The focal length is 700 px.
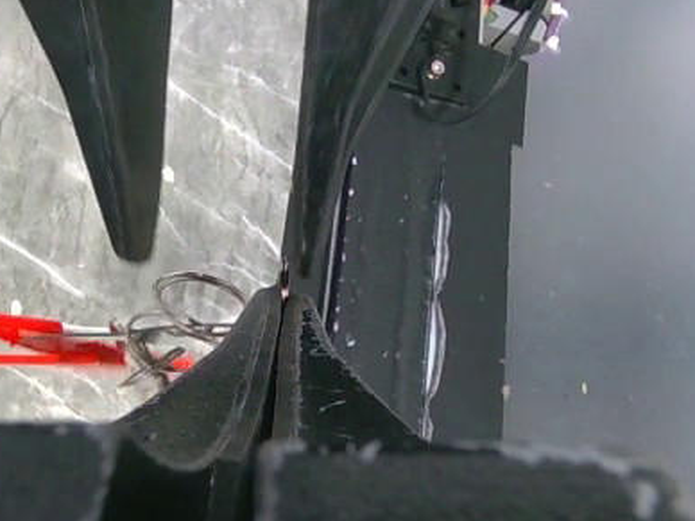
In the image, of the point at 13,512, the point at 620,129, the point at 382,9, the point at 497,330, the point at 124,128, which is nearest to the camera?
the point at 13,512

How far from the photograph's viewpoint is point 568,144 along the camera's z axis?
50.4cm

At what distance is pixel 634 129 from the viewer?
0.532m

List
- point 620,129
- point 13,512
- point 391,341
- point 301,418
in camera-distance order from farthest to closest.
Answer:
1. point 620,129
2. point 391,341
3. point 301,418
4. point 13,512

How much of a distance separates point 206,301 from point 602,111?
32.8cm

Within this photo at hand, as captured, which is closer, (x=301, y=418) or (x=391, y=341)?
(x=301, y=418)

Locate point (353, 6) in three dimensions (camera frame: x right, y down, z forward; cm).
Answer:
(0.1, -4.0, 10.8)

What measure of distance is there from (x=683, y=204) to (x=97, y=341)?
0.431 meters

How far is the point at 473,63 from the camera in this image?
1.555 ft

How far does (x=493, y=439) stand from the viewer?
437 mm

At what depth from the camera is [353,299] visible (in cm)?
42.0

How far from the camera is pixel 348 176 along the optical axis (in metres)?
0.435

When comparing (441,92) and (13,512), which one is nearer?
(13,512)

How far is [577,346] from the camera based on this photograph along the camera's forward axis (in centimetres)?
47.5

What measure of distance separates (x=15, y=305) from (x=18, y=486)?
13.82 inches

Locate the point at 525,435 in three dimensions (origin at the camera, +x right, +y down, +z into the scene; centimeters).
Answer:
(11.1, 10.9, 44.7)

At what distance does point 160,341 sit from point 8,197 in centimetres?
10.9

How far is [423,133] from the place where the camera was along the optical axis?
45.6cm

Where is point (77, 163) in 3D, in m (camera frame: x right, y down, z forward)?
(-0.146, -0.052, 0.371)

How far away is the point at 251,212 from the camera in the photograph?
1.331 feet

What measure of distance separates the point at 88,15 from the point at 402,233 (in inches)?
13.23

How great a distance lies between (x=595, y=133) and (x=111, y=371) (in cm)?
37.2

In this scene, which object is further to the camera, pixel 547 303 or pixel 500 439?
pixel 547 303
